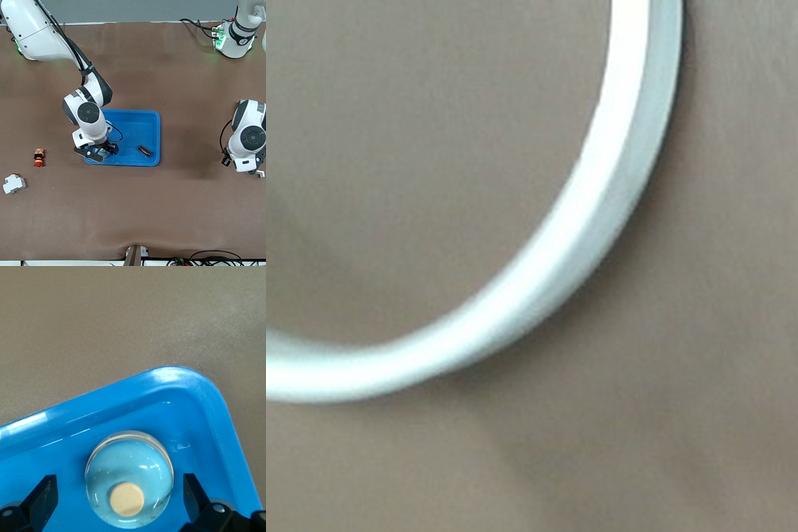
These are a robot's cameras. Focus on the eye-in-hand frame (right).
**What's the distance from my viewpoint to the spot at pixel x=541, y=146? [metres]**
0.21 m

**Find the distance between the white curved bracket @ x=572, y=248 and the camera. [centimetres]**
19 cm

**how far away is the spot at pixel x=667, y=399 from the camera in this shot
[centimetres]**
20 cm

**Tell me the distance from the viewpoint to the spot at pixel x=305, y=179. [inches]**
9 in

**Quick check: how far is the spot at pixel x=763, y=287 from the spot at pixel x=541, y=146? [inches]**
2 in

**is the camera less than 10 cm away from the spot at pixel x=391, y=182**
No

